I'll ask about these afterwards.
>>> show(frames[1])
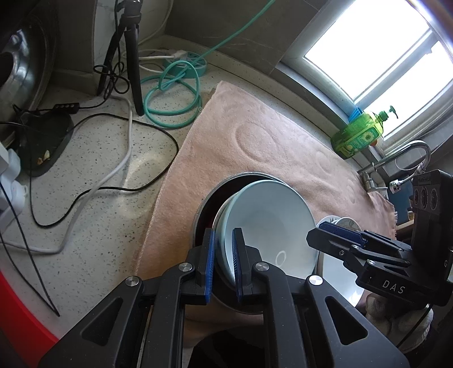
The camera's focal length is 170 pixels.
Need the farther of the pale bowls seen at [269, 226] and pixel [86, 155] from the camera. Pixel [86, 155]
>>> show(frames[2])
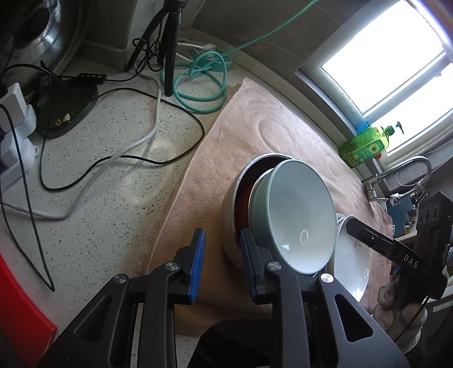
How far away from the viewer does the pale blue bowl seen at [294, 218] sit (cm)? ~16.6 cm
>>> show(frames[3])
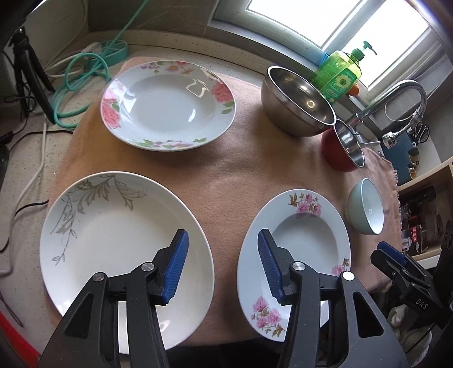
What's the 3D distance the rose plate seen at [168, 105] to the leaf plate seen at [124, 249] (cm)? ~19.6 cm
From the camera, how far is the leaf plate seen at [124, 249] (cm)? ~14.6 cm
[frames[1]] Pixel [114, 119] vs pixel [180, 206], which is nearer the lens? Pixel [180, 206]
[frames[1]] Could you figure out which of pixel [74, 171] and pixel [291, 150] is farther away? Pixel [291, 150]
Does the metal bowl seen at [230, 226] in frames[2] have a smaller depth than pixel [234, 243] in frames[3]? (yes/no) Yes
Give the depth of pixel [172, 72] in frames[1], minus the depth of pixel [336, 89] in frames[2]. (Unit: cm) -15.0 cm
